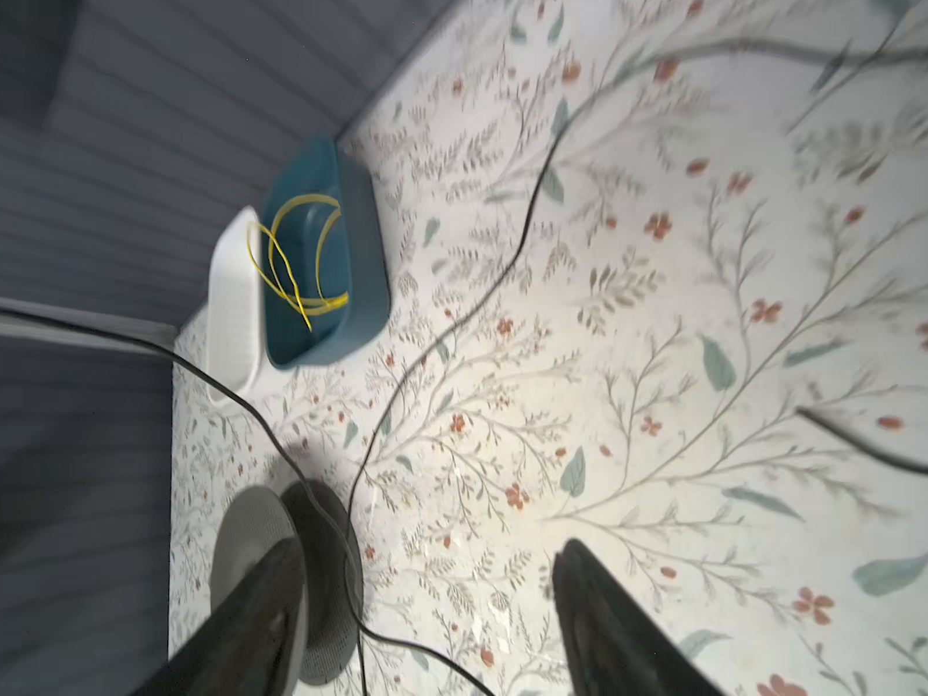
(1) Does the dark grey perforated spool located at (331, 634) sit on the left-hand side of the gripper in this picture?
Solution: Yes
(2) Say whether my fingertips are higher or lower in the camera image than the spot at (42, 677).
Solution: Higher
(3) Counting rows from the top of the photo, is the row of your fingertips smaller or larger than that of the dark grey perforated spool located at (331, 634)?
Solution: Smaller
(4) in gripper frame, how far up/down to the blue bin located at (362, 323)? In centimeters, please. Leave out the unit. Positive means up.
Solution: -7.6
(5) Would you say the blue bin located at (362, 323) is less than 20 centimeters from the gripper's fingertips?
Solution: No
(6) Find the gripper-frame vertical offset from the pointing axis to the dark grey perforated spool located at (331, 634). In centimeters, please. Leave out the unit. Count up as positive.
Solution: -35.8
